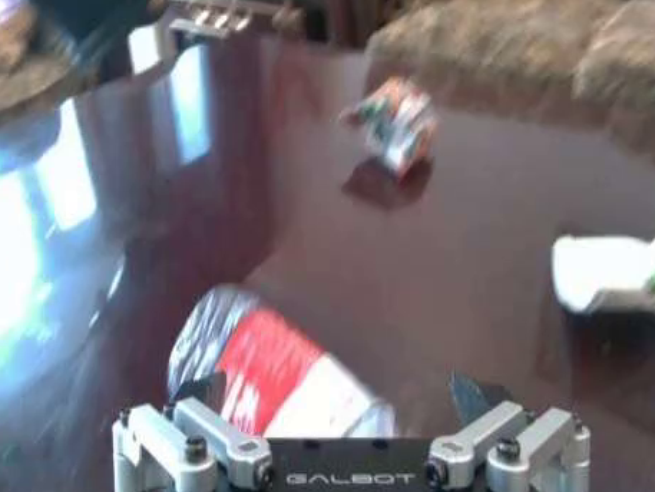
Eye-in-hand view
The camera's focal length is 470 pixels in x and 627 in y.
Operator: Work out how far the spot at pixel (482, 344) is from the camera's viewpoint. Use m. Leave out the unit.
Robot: 0.359
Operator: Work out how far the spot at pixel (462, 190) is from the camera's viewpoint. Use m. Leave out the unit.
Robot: 0.519
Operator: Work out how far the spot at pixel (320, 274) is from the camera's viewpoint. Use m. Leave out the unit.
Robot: 0.423
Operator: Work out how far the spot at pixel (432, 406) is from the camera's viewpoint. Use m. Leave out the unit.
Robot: 0.317
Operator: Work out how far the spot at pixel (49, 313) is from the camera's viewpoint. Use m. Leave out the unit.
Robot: 0.389
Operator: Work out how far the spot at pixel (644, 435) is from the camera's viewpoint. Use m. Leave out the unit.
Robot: 0.302
